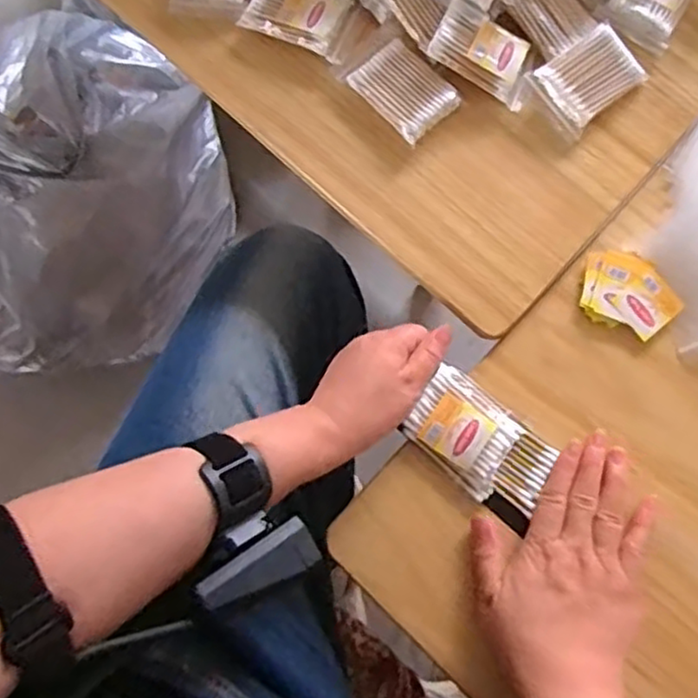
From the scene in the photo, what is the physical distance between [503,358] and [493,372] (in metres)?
0.013

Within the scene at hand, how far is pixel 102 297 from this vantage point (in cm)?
98.2

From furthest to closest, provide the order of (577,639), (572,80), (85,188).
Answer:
(85,188), (572,80), (577,639)

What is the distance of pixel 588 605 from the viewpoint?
1.431 ft

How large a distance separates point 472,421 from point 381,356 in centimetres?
8.0

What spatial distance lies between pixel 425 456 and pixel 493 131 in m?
0.258

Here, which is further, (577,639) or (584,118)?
(584,118)

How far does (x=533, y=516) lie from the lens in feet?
1.575

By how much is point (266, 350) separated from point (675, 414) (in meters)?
0.318

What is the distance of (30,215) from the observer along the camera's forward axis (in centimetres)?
88.0

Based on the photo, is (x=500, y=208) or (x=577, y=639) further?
(x=500, y=208)

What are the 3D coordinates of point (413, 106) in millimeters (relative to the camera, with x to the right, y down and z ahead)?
(51, -191, 527)

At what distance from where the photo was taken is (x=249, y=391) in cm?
55.6

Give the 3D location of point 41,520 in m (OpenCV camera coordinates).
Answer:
(-0.148, 0.082, 0.376)

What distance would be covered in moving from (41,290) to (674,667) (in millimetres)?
808

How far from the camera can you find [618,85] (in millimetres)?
518

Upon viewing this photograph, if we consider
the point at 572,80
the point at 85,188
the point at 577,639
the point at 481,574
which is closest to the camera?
the point at 577,639

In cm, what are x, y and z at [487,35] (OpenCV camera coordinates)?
(11.0, -25.0, 52.1)

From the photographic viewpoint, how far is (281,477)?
1.417ft

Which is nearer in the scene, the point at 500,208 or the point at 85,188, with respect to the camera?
the point at 500,208

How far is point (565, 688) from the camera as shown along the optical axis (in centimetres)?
41.0

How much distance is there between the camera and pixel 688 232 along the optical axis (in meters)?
0.496

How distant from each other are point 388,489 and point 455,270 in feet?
0.547
